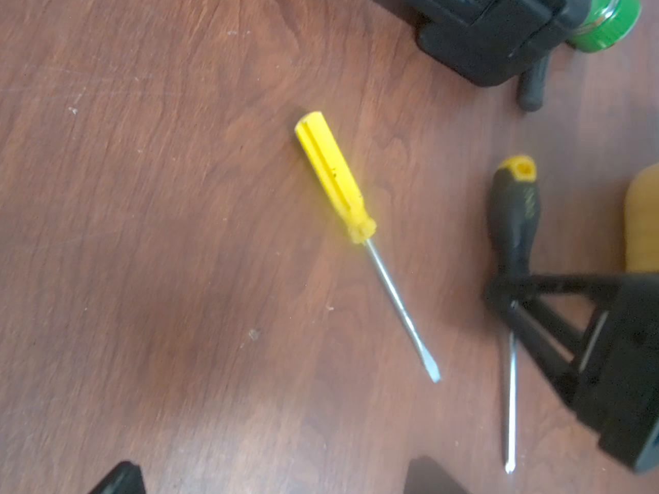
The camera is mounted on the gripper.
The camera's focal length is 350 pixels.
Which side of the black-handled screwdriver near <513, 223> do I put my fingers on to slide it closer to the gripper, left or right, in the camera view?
Right.
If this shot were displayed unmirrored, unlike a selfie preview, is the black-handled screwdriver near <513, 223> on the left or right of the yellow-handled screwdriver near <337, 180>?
Right.
